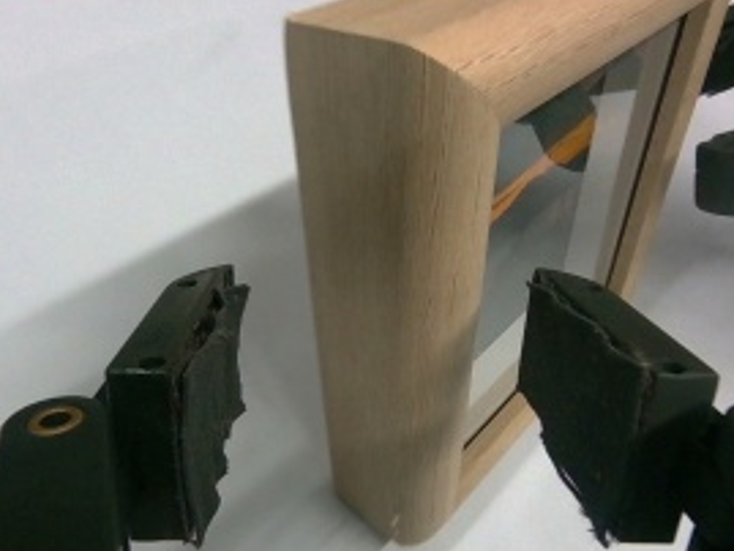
Question: Tell me how far it is between point (680, 126) and point (710, 287).
A: 0.051 m
B: 0.245 m
C: 0.024 m
D: 0.112 m
Answer: D

Question: What's farther from the viewpoint: point (683, 9) or point (148, 497)?
A: point (148, 497)
B: point (683, 9)
Answer: B

Question: How far from the camera would you say point (94, 413) is?
A: 0.066 m
B: 0.042 m
Answer: A

Question: Measured from the camera, is point (710, 287) farther than point (680, 126)?
A: No
B: Yes
Answer: B

Question: Taking 0.4 m as the threshold, is point (566, 522) beyond it from the camera?
A: Yes
B: No
Answer: B

Question: Give me the depth of point (225, 6).
A: 0.047 m
B: 0.086 m
C: 0.280 m
D: 0.155 m
Answer: C

Question: Straight-line distance, point (566, 522) to point (148, 497)?
A: 0.139 m
B: 0.070 m
Answer: A

